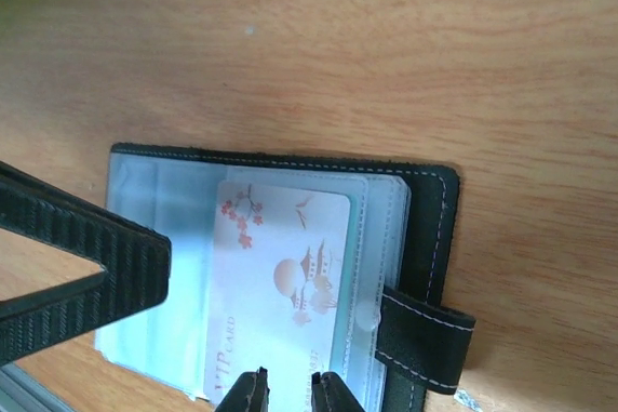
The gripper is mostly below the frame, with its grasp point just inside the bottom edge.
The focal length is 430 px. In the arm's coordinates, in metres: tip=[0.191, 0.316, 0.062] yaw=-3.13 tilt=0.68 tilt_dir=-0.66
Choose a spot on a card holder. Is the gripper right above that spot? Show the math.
Card holder: pixel (422, 340)
Spot straight below the gripper: (358, 351)
Error right in the picture ≈ 0.019 m
Error up in the picture ≈ 0.008 m
Picture right, in the arm's axes = (cos(yaw), sin(yaw)) = (cos(-3.13), sin(-3.13)) = (-1.000, -0.012)
Picture up, in the arm's axes = (-sin(yaw), cos(yaw)) = (0.012, -1.000)
Move = error right × picture right + error up × picture up = 0.019 × (-1.000, -0.012) + 0.008 × (0.012, -1.000) = (-0.019, -0.008) m
Goal = tip + move = (0.191, 0.316) + (-0.019, -0.008) = (0.172, 0.308) m
Length of the move = √((-0.019)² + (-0.008)²) = 0.021 m
Lined up (within 0.02 m)? 0.021 ≥ 0.02, so no
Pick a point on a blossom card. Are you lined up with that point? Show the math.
Blossom card: pixel (281, 237)
Spot straight below the gripper: (358, 351)
Error right in the picture ≈ -0.028 m
Error up in the picture ≈ 0.034 m
Picture right, in the arm's axes = (cos(yaw), sin(yaw)) = (cos(-3.13), sin(-3.13)) = (-1.000, -0.012)
Picture up, in the arm's axes = (-sin(yaw), cos(yaw)) = (0.012, -1.000)
Move = error right × picture right + error up × picture up = -0.028 × (-1.000, -0.012) + 0.034 × (0.012, -1.000) = (0.028, -0.034) m
Goal = tip + move = (0.191, 0.316) + (0.028, -0.034) = (0.219, 0.282) m
Length of the move = √(0.028² + (-0.034)²) = 0.044 m
Lined up (within 0.02 m)? 0.044 ≥ 0.02, so no
